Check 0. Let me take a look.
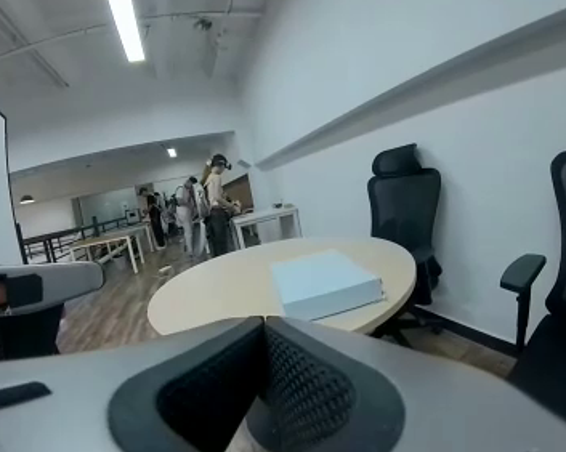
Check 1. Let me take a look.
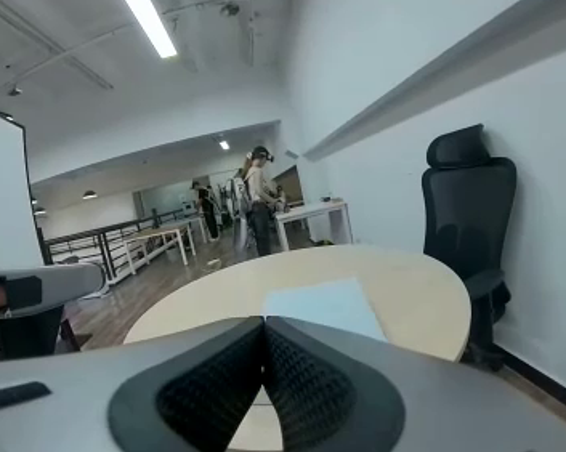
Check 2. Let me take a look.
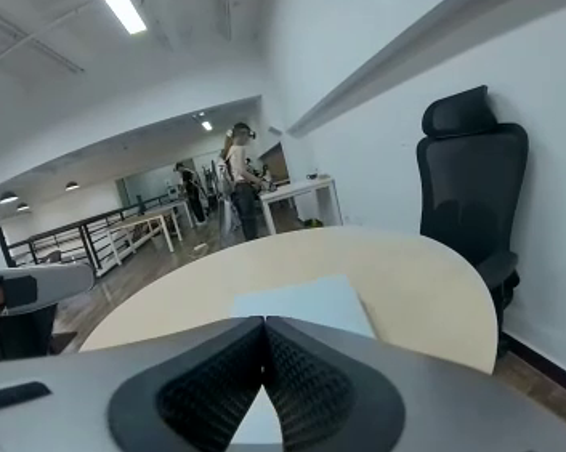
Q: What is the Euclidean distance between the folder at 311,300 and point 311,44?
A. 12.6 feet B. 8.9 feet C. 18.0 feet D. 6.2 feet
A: D.
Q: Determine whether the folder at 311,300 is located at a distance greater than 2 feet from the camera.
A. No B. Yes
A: A.
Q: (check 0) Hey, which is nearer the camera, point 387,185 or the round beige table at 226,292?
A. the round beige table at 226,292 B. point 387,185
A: A.
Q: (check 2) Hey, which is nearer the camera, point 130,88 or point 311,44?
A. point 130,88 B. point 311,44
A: B.
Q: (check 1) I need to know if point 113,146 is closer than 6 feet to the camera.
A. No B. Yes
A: A.
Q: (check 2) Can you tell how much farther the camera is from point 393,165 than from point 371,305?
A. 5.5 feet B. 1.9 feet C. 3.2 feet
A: C.
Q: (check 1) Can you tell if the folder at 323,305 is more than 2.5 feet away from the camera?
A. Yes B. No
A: B.
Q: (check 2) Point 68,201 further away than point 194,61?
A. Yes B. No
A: A.
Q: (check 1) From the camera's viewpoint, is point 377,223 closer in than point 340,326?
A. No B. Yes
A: A.
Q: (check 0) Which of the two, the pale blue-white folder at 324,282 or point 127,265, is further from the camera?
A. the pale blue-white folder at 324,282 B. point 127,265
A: B.
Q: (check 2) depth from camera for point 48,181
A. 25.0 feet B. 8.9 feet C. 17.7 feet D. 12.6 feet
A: D.
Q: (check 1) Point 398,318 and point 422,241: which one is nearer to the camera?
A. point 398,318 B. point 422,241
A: A.
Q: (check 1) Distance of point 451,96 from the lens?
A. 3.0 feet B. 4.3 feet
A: A.
